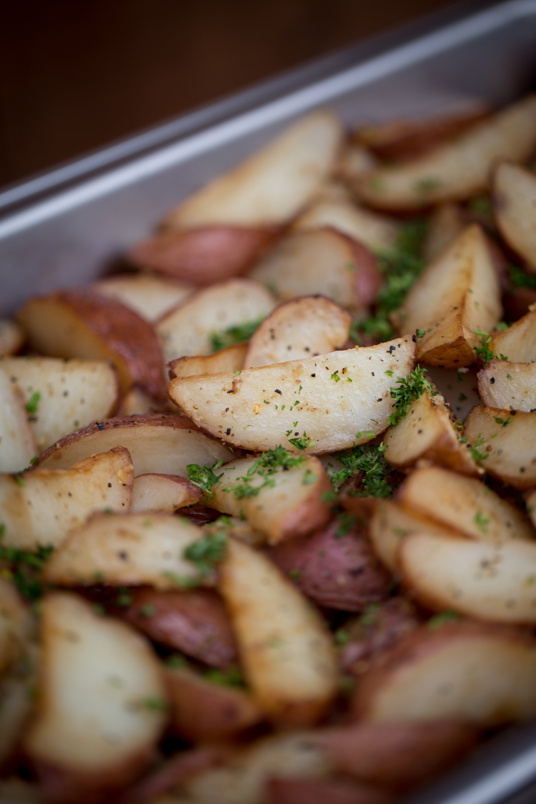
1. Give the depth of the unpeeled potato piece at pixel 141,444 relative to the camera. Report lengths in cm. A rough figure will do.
Looks like 26 cm.
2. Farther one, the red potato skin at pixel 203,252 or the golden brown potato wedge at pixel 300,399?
It would be the red potato skin.
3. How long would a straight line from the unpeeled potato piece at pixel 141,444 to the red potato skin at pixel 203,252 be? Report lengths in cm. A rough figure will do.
Estimated: 9 cm.
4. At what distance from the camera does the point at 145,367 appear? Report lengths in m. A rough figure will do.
0.29 m or so.
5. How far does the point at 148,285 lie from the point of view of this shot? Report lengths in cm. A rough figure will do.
The point at 148,285 sits about 33 cm away.
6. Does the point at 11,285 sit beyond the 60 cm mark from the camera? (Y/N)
N
